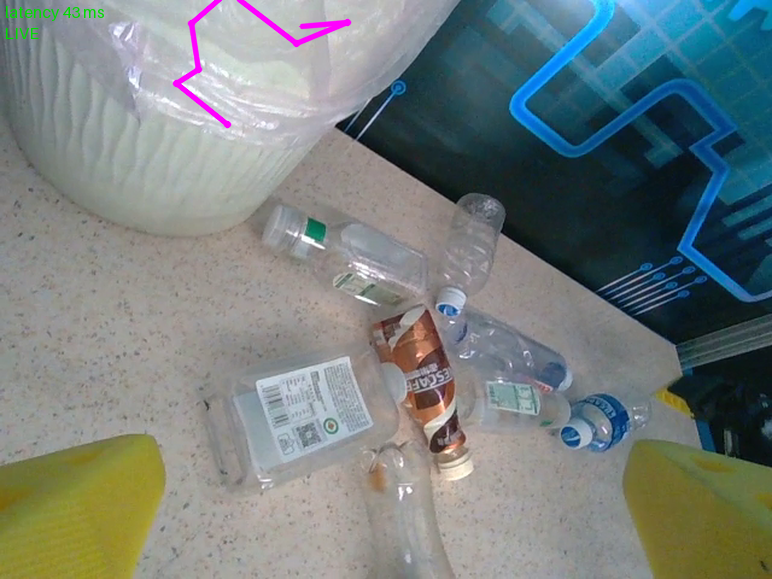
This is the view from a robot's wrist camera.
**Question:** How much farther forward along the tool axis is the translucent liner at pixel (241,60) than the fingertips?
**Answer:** 191 mm

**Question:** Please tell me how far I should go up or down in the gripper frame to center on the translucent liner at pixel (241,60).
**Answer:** Up: 68 mm

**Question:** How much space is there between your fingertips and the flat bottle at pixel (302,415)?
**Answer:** 263 mm

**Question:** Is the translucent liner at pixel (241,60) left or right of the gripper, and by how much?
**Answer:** Left: 77 mm

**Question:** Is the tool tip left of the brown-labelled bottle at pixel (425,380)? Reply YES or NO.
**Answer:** YES

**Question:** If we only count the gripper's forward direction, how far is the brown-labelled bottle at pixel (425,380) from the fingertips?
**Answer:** 275 mm

